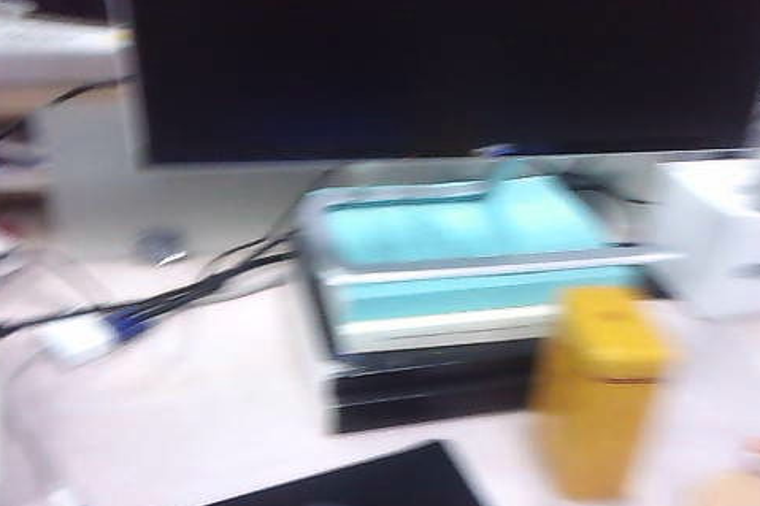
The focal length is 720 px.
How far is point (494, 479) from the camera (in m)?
0.532
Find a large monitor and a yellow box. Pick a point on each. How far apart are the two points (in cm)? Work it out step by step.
Large monitor: at (322, 13), depth ~ 48.3 cm
Yellow box: at (603, 357), depth ~ 45.3 cm
Gap across the image ~ 29.0 cm
Depth gap = 48.3 - 45.3 = 3.0 cm
Straight-line distance = sqrt(gap across the image**2 + depth gap**2) = sqrt(29.0**2 + 3.0**2) = 29.2 cm
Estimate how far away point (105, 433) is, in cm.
53.1
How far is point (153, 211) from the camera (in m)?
0.716
